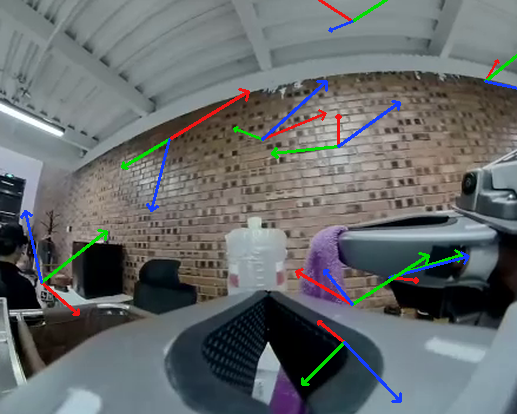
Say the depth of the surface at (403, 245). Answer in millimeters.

About 76 millimeters.

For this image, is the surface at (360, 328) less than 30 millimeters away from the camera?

Nope.

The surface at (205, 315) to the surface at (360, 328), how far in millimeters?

Around 69 millimeters, point to point.

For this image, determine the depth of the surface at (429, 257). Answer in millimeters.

66 millimeters or so.

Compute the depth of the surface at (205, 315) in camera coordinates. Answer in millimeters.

About 76 millimeters from the camera.

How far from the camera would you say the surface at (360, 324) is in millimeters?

Its depth is about 61 millimeters.

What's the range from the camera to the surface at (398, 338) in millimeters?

It's about 47 millimeters away.

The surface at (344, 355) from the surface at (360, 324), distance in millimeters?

roughly 18 millimeters

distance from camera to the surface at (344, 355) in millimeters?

Its depth is about 49 millimeters.

